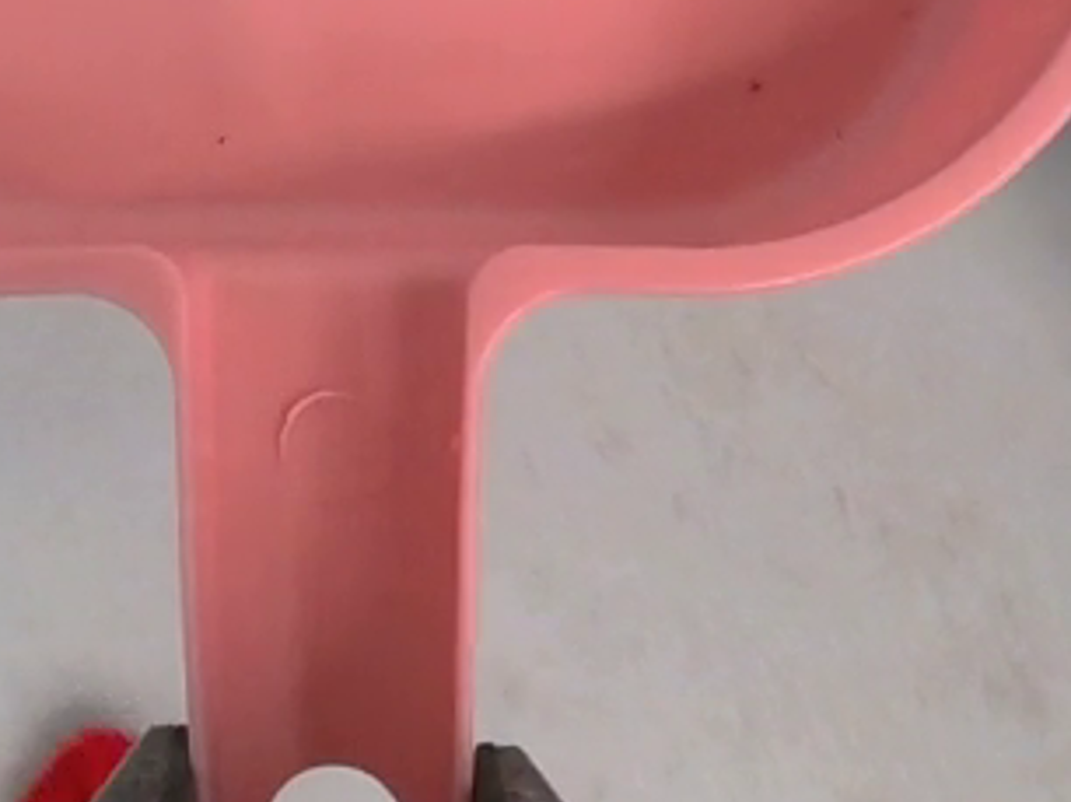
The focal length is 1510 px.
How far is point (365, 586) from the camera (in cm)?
12.8
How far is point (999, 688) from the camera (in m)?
0.329
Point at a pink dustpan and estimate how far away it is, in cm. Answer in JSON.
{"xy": [327, 47], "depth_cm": 14.0}
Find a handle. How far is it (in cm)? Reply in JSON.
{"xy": [327, 351], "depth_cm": 12.3}
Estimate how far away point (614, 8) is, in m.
0.138
